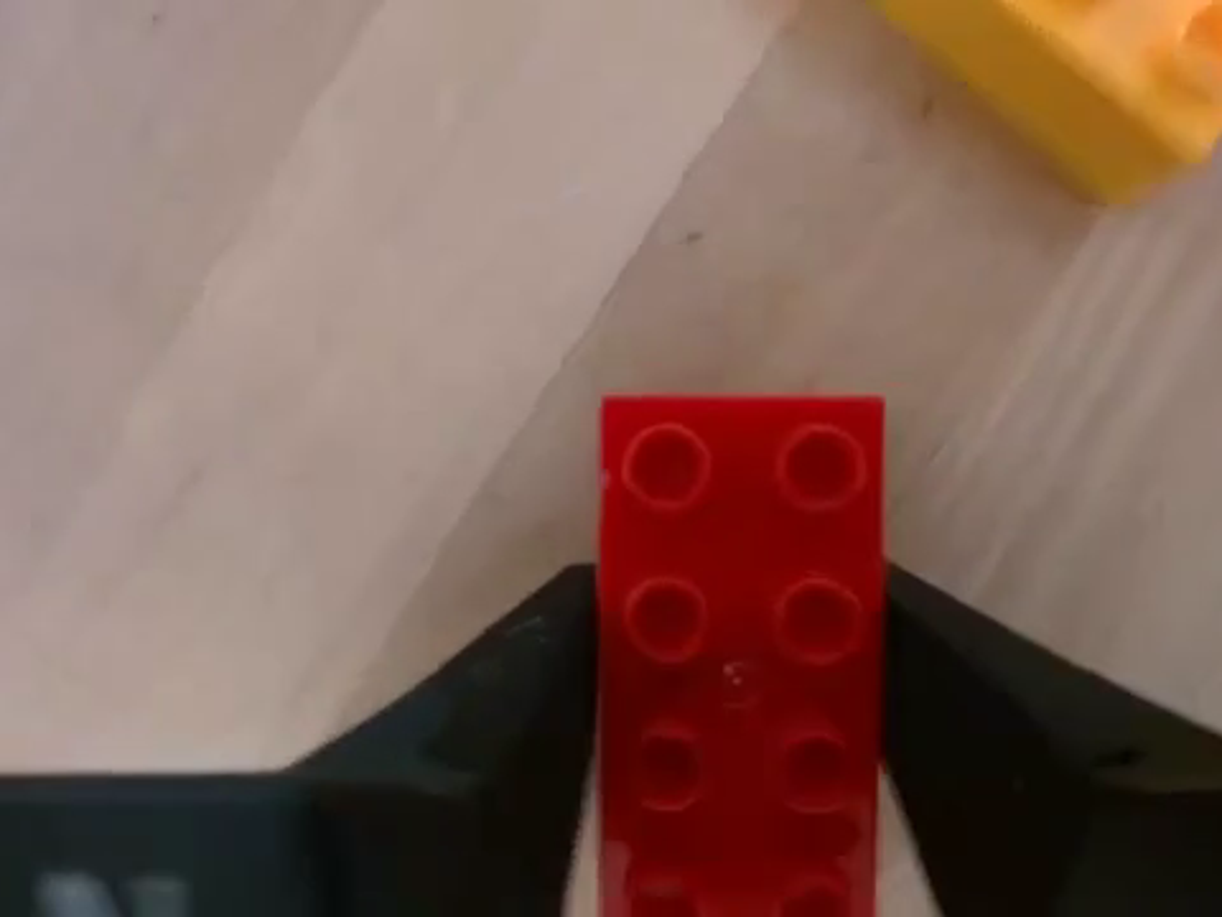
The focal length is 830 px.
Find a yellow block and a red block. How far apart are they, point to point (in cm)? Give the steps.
Yellow block: at (1126, 77), depth ≈ 8.6 cm
Red block: at (739, 571), depth ≈ 8.9 cm
Gap across the image ≈ 6.6 cm
Depth gap = 8.9 - 8.6 = 0.3 cm
Total distance = √(gap across the image² + depth gap²) = √(6.6² + 0.3²) = 6.6 cm
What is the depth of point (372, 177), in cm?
10.5
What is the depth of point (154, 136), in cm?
10.6
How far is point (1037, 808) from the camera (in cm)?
6.3
